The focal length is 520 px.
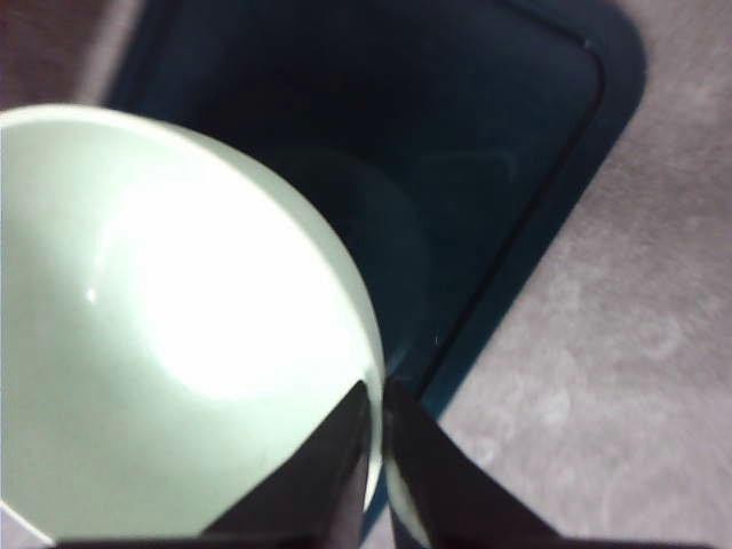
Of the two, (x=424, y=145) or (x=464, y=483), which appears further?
(x=424, y=145)

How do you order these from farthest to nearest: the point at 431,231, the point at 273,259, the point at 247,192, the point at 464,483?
the point at 431,231 → the point at 273,259 → the point at 247,192 → the point at 464,483

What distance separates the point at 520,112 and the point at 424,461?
0.119m

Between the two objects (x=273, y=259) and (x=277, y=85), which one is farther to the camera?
(x=277, y=85)

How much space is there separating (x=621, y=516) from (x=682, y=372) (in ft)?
0.188

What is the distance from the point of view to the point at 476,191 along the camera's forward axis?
0.170m

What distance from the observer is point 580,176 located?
0.541 ft

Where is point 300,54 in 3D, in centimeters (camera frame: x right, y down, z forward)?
(-2.5, -7.3, 17.2)

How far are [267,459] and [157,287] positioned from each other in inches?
2.56

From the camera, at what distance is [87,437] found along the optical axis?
16.1 centimetres

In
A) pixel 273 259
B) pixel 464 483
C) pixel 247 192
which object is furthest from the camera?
pixel 273 259

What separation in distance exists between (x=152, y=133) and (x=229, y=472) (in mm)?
111

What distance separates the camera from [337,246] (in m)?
0.128

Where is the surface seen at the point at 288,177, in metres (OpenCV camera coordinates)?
(-0.030, -0.033, 0.180)

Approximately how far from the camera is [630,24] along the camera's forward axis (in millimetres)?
150

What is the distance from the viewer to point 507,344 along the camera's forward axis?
0.181 m

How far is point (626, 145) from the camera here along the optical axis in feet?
0.536

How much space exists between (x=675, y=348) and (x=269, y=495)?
150 mm

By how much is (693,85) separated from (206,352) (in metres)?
0.175

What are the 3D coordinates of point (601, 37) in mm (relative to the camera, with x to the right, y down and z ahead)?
(66, -69, 153)

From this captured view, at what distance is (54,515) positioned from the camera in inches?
5.64

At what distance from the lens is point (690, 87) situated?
158 mm

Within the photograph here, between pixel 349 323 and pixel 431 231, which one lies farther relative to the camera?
pixel 431 231
